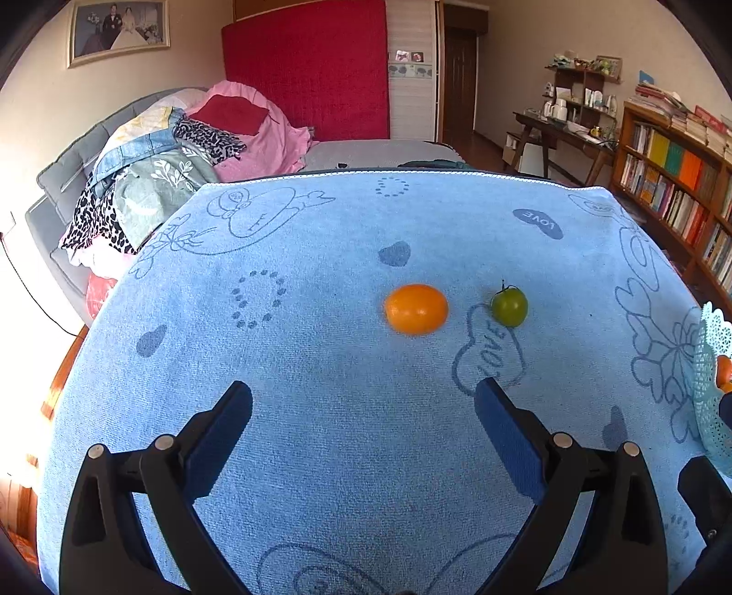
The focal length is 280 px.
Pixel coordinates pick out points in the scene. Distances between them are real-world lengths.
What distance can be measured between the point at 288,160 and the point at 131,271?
1.498m

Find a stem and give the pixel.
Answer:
(503, 286)

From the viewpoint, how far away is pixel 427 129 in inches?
111.34

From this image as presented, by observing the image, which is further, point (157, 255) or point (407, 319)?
point (157, 255)

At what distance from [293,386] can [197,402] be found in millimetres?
71

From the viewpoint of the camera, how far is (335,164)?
1.515 metres

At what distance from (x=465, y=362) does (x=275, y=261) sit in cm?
19.1

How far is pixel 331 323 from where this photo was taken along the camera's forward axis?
20.8cm

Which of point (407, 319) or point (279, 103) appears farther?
point (279, 103)

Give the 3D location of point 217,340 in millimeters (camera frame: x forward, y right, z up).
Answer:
(197, -114, -30)

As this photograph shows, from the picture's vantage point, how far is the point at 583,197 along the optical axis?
1.255 ft

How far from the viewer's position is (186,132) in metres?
0.877

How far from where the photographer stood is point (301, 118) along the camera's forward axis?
8.129 ft

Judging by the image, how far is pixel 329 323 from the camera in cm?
20.7

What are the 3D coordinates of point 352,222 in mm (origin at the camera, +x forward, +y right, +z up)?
(301, -12, 88)

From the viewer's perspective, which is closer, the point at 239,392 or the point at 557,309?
the point at 239,392

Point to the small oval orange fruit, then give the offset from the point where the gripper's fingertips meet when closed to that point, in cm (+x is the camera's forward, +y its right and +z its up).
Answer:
(415, 309), offset (5.4, 3.5, 3.0)

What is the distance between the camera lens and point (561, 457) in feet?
0.185

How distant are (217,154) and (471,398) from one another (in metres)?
1.180
